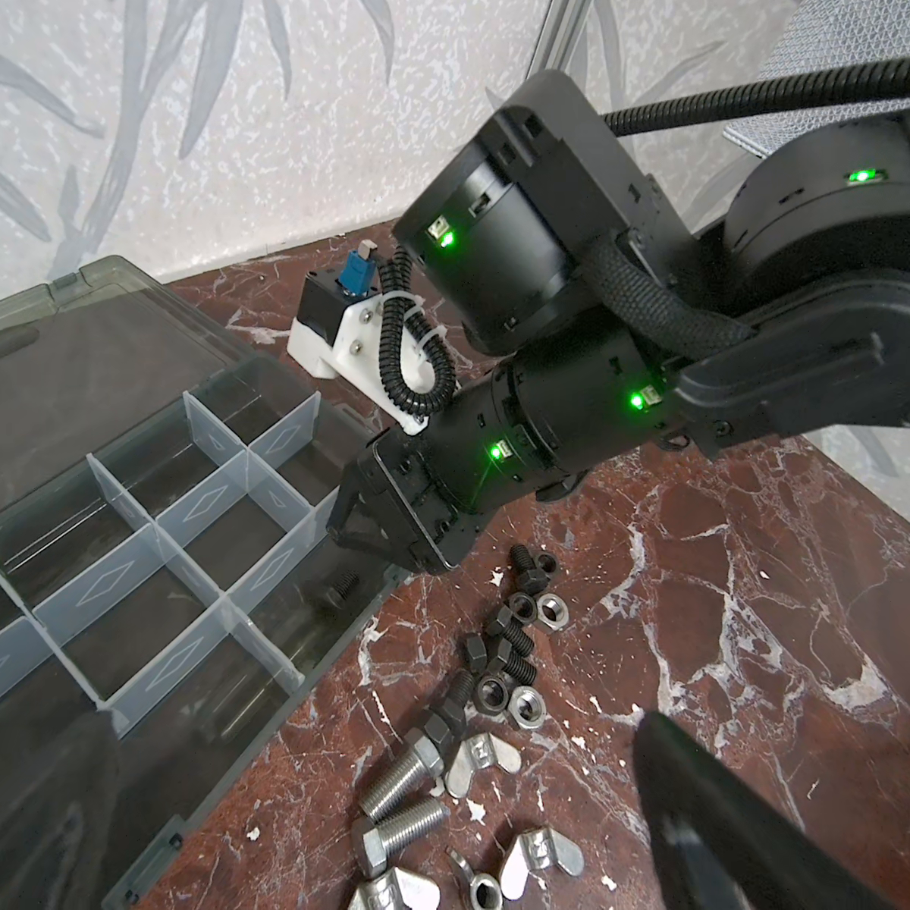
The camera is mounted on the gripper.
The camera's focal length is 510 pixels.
Operator: Moving the black bolt located at (502,623) horizontally to reach the dark grey plastic organizer case located at (37,503): right or left?
(A) left (B) right
Robot: (A)
Operator: Moving the gripper 10 cm ahead, are its fingertips left short of the black bolt located at (502,623)?
(A) Yes (B) No
Robot: (A)
